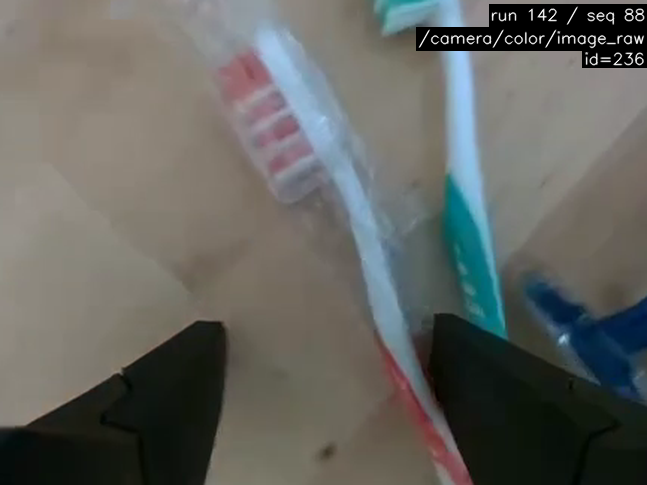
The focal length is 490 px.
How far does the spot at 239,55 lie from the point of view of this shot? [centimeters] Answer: 10.5
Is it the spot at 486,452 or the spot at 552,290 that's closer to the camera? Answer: spot at 486,452
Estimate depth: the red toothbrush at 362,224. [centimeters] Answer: 10.6
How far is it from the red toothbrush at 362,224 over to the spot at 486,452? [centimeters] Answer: 4.9
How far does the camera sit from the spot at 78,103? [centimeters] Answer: 10.0
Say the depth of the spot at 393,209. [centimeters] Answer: 10.9
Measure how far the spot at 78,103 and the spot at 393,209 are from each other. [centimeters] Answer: 7.2
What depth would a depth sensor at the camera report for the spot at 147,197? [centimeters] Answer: 10.1
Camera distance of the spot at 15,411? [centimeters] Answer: 9.6
